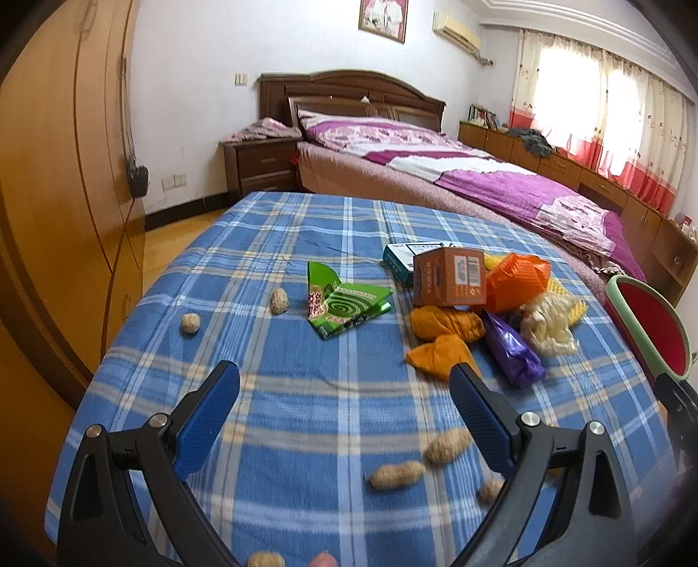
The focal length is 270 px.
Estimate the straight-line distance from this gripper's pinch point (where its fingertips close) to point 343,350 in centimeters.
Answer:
6.0

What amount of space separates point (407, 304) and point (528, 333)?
112mm

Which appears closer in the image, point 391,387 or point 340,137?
point 391,387

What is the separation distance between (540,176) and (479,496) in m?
2.389

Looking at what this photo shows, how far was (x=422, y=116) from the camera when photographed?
2322 millimetres

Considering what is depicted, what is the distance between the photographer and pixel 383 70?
185.5cm

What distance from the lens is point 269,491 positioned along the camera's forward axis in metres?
0.107

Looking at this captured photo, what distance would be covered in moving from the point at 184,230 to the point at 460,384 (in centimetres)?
185.9

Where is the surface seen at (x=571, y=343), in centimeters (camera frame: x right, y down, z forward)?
(18.8, 4.6, 16.1)

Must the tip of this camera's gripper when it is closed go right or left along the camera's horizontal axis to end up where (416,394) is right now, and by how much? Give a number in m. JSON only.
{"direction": "right", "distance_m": 0.047}

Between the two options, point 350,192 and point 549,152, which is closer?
point 350,192

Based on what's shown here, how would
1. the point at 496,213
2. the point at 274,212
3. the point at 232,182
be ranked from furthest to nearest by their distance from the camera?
1. the point at 232,182
2. the point at 496,213
3. the point at 274,212

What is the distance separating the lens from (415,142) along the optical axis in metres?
1.771

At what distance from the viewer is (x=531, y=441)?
0.172 feet

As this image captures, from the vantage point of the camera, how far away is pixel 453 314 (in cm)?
19.0

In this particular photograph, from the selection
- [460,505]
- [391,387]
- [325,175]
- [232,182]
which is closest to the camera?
[460,505]

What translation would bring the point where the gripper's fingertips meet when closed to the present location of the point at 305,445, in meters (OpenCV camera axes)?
(-0.023, 0.054, 0.001)

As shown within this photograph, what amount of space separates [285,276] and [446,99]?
3.419 meters

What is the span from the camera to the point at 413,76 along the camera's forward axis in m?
2.056

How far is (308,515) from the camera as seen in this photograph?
0.099m

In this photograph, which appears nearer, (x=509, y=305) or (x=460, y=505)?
(x=460, y=505)

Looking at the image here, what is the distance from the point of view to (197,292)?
222mm

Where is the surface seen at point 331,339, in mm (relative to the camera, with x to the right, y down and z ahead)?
(-11, 38, 198)

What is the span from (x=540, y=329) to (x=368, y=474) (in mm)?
171

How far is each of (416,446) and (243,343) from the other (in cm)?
13.8

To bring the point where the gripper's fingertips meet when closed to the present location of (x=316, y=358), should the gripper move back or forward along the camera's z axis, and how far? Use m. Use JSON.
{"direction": "forward", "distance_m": 0.052}

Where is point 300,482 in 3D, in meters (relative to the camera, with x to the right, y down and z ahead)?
(-0.024, 0.103, 0.114)
